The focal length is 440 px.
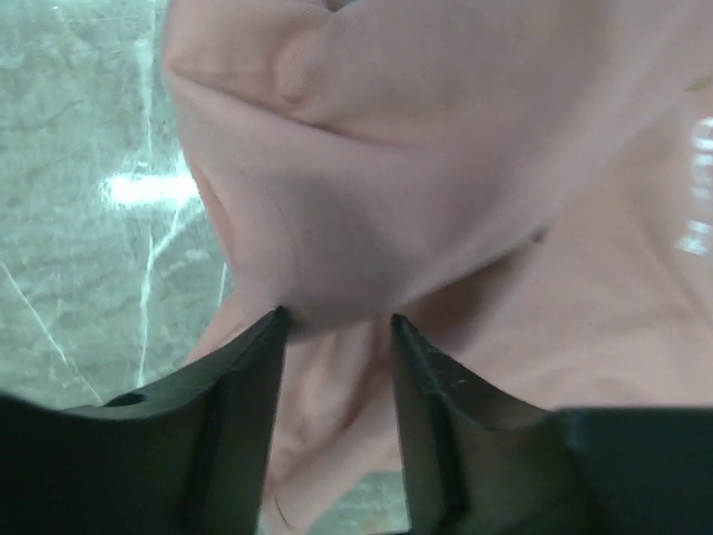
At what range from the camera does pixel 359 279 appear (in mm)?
142

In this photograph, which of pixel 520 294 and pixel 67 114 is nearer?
pixel 67 114

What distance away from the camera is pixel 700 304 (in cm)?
21.4

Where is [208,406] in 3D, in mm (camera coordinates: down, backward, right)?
(23, -74, -25)

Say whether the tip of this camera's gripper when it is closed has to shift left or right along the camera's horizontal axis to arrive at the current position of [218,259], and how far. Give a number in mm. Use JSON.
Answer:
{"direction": "left", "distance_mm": 49}

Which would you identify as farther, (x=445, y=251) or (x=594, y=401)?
(x=594, y=401)

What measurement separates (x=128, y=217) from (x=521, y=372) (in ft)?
0.648

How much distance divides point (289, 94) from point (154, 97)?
0.176ft

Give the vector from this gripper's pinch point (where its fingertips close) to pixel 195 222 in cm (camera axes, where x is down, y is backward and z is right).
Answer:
(-3.6, -1.9, -5.6)

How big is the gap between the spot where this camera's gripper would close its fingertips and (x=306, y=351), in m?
0.057

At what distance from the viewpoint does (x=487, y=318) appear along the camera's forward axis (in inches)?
7.58

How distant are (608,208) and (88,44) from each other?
7.97 inches

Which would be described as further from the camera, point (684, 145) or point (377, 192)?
point (684, 145)

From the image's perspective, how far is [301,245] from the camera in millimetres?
141

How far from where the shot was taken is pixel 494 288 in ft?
0.614

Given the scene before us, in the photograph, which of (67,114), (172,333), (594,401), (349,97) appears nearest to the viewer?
(349,97)

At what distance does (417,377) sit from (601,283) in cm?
15.2

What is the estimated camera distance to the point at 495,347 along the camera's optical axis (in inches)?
8.39

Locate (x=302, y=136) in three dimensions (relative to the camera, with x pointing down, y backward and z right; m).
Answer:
(-0.038, -0.124, -0.015)

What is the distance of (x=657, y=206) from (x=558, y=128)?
0.094 meters

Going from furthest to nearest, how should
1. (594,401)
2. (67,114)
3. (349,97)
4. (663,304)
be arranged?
(594,401) → (663,304) → (67,114) → (349,97)

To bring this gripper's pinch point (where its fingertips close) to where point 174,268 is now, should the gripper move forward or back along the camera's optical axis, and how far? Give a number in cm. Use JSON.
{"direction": "forward", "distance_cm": 2.7}

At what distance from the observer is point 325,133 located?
125 mm

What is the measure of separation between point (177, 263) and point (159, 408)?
118 millimetres

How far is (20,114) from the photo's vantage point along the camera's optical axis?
14.3cm

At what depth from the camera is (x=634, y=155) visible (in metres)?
0.173

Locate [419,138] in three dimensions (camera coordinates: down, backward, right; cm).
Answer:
(-3.9, -12.8, 1.9)
